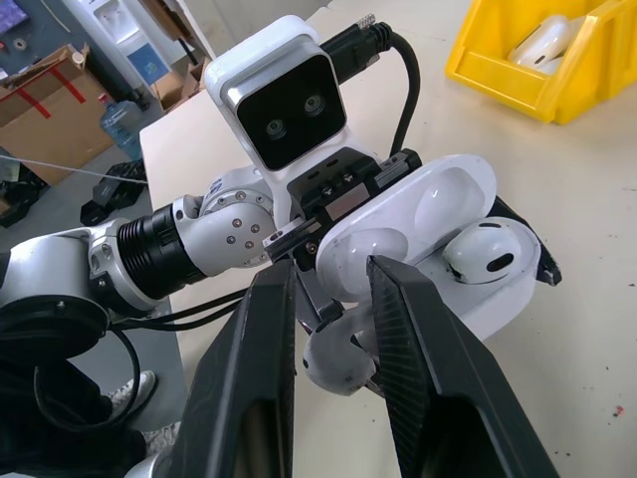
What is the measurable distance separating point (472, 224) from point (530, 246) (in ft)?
0.05

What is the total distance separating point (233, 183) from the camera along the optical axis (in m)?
0.24

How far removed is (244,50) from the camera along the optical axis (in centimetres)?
14.0

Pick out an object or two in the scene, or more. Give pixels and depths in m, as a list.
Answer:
- open case [438, 239]: 0.117 m

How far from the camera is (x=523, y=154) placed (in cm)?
28.9

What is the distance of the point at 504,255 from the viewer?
0.334ft

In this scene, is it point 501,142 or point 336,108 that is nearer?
point 336,108

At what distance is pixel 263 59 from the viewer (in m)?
0.14

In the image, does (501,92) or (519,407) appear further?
(501,92)

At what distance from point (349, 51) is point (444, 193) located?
80 millimetres

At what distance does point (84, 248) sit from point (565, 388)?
0.29 m

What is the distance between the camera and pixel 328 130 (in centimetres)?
16.3

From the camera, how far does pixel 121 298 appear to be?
0.25 meters

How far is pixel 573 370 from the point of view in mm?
183

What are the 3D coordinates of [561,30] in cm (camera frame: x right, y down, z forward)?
(19.7, -16.4, 30.6)

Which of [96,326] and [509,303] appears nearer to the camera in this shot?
[509,303]

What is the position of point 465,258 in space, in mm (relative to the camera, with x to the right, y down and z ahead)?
(41, 5, 106)

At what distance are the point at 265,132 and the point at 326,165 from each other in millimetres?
31
